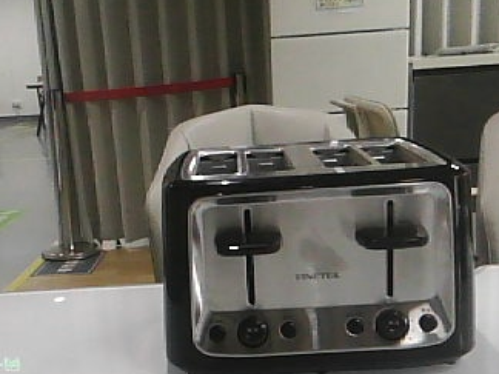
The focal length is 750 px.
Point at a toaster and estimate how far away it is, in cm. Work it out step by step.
Pixel: (319, 256)
Edge pixels: (164, 262), (470, 250)
Span in the image = sqrt((470 - 164)^2 + (262 - 250)^2) = 306 px
Real span ≈ 25.5 cm
Distance = focal length * real span / span in the image = 750 * 25.5 / 306 = 62.5 cm
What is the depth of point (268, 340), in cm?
63.4
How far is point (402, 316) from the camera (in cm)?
62.9
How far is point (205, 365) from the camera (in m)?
0.65
